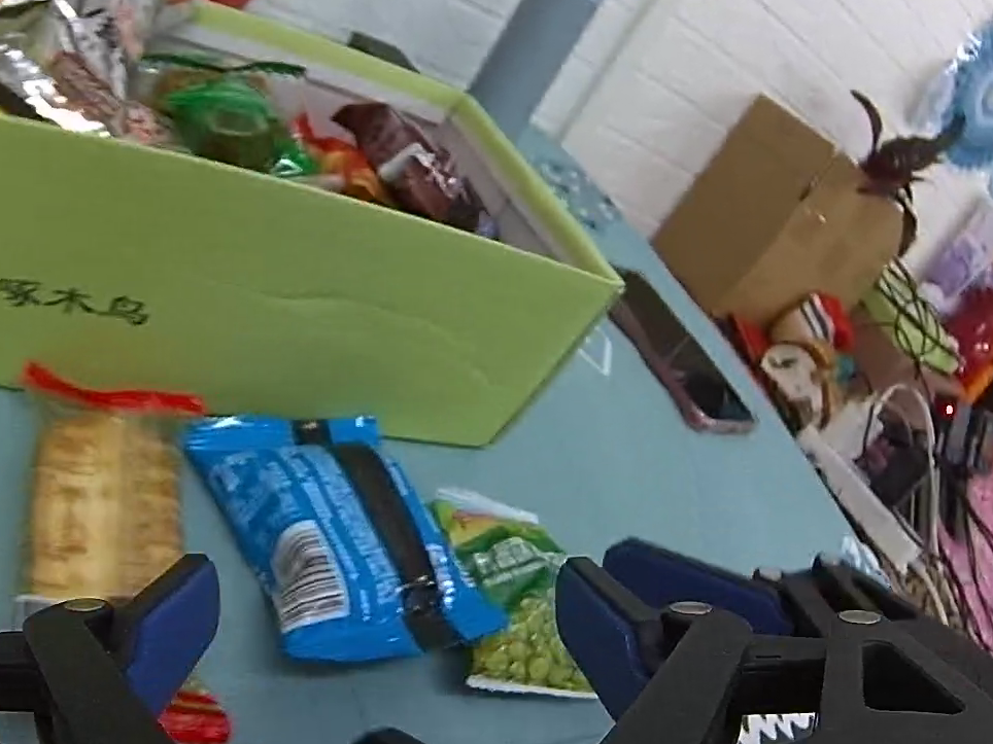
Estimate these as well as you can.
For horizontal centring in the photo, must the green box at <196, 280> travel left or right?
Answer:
Right
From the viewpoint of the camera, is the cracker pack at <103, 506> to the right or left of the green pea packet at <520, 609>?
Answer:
Left
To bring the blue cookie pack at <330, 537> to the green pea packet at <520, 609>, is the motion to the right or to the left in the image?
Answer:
Right
